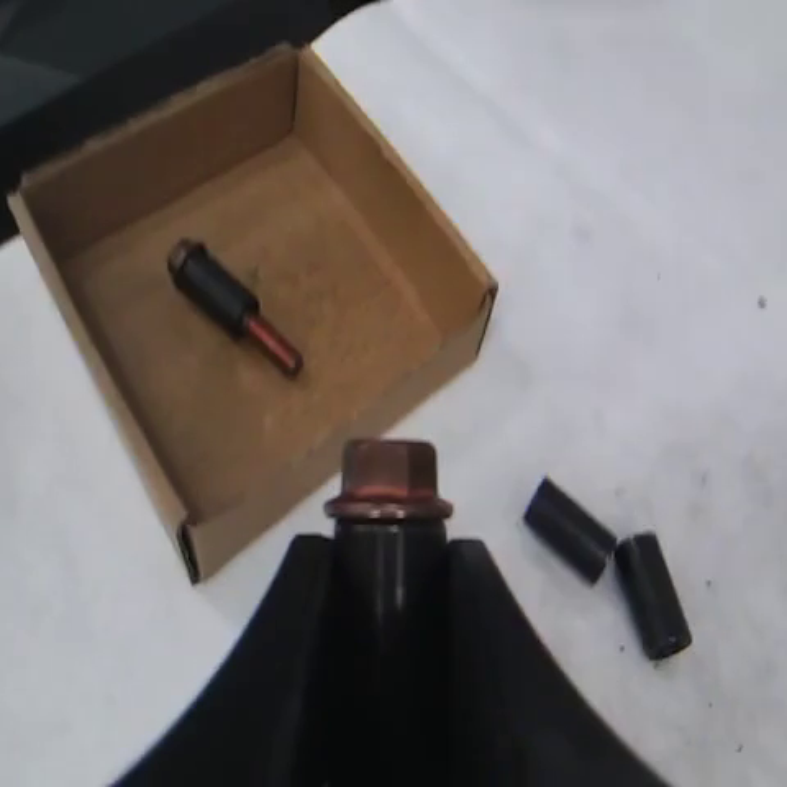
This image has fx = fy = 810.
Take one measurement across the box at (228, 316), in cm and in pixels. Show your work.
True size ~ 14.5 cm
Opposite edges: (99, 384), (436, 208)
Apparent size = sqrt((436 - 99)**2 + (384 - 208)**2) = 380 px
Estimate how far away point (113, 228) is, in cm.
35.4
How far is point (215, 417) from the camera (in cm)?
31.8
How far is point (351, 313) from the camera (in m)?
0.346
